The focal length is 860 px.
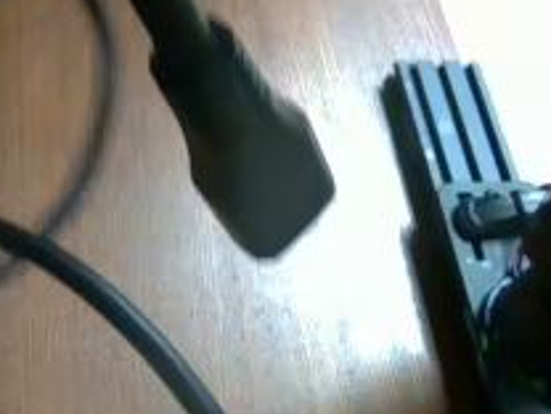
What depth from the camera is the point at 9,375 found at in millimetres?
441

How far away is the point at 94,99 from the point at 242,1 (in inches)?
5.49

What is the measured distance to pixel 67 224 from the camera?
0.495m

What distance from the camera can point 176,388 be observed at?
1.508 feet

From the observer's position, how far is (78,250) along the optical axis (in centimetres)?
48.7

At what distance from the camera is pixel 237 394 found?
0.469m

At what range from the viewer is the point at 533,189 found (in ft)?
1.788

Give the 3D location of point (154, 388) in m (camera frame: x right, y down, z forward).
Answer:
(-0.066, 0.098, 0.457)

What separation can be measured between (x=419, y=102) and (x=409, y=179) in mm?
52

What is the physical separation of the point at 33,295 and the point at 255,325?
127mm

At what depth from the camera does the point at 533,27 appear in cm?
198.6

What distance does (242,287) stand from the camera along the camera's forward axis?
50.2 cm

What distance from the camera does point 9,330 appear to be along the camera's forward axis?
0.453 m

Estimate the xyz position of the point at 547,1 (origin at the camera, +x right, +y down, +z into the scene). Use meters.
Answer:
(0.601, -0.460, 2.043)

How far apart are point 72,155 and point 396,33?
25.7cm

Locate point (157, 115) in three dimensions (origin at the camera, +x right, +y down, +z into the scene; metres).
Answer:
(-0.077, -0.058, 0.549)
